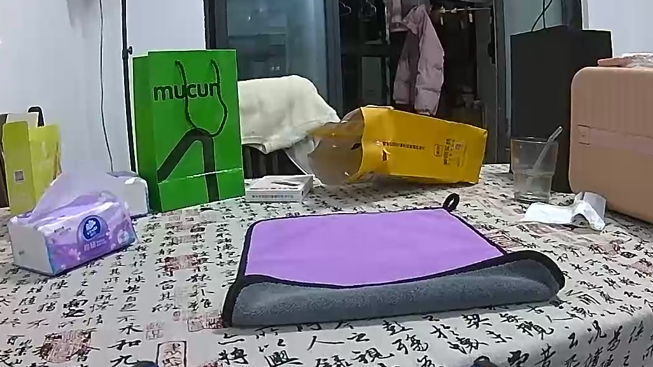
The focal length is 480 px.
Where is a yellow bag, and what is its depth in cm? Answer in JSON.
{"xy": [376, 138], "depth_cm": 73.0}
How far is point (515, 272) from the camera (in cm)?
40.0
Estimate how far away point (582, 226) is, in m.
0.591
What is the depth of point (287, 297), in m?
0.375
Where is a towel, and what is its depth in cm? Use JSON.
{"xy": [280, 110], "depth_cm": 167.1}
